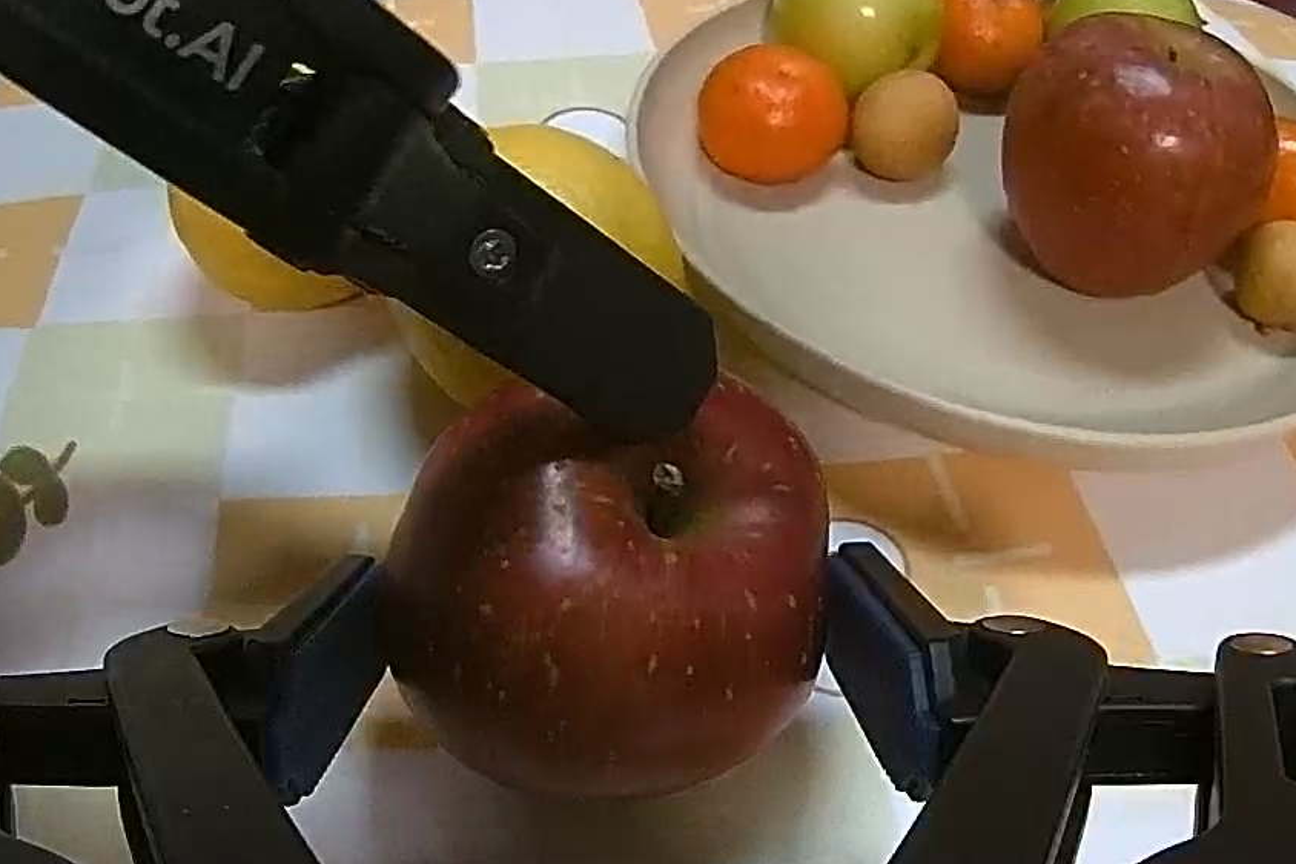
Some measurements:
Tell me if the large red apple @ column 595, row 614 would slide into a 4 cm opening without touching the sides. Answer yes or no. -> No
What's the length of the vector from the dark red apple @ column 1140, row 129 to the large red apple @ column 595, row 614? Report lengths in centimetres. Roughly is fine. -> Roughly 16 cm in a straight line.
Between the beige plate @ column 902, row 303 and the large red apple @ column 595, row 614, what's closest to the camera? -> Pretty sure it's the large red apple.
